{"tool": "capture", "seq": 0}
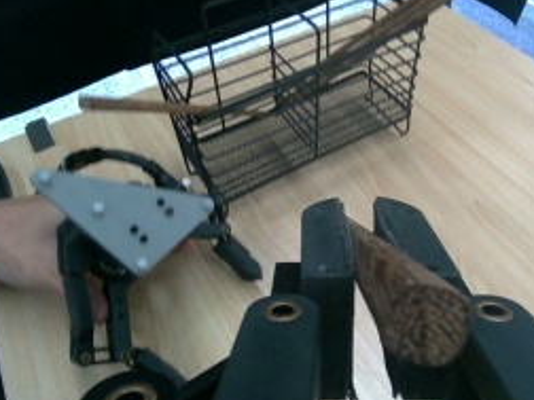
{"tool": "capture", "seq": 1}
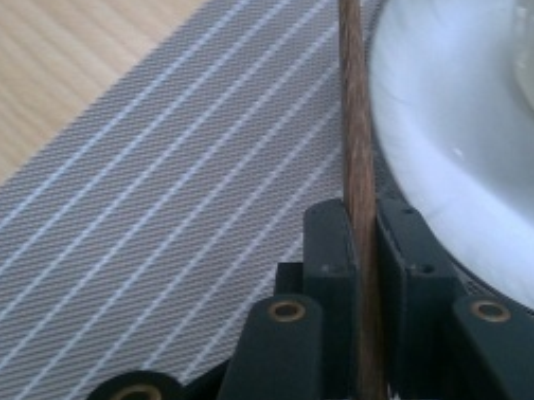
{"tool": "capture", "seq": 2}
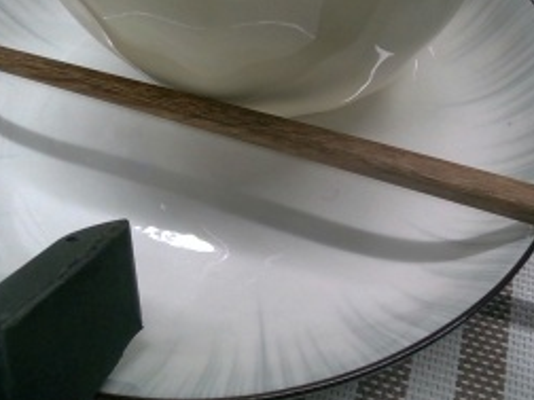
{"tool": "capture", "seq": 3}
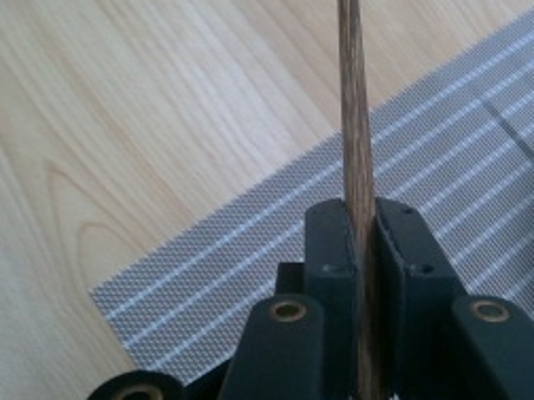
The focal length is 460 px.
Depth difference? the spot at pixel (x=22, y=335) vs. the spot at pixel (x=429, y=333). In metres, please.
0.103 metres

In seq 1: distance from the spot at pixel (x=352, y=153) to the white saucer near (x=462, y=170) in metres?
0.080 metres

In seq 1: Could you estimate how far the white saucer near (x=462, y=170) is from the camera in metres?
0.181 metres

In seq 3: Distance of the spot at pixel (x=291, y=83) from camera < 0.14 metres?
no

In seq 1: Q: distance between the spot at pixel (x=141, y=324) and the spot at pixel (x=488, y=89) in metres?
0.171 metres

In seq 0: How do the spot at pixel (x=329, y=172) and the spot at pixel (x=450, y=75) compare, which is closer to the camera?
the spot at pixel (x=329, y=172)

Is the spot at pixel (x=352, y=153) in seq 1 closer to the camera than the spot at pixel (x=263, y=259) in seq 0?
yes

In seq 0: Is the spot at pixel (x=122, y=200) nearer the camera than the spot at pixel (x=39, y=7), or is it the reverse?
the spot at pixel (x=122, y=200)

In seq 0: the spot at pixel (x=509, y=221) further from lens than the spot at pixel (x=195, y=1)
no

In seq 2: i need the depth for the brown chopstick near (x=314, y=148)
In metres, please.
0.091 metres

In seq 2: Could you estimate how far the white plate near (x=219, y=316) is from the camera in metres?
0.110 metres

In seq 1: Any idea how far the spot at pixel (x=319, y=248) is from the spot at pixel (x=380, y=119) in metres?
0.099 metres

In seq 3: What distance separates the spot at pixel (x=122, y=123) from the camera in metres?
0.207 metres

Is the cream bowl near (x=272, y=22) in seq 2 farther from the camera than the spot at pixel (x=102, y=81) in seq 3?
no

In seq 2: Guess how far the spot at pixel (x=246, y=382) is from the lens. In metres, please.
0.085 metres

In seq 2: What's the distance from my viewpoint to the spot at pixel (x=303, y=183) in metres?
0.130 metres

